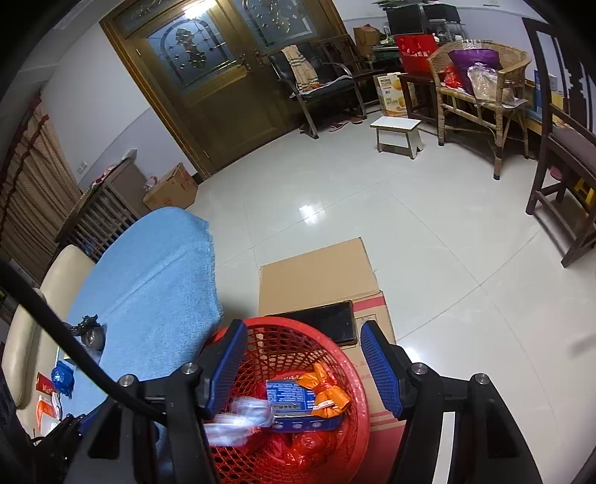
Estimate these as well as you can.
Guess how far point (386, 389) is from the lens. It's roughly 7.6 centimeters from the lens.
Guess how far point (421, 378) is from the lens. It's roughly 6.6 centimeters from the lens.
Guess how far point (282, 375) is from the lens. It's roughly 34.1 centimeters from the lens.
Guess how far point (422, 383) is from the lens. It's roughly 6.4 centimeters from the lens.
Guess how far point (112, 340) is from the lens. It's roughly 29.4 centimeters from the lens.
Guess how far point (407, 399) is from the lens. It's roughly 6.2 centimeters from the lens.
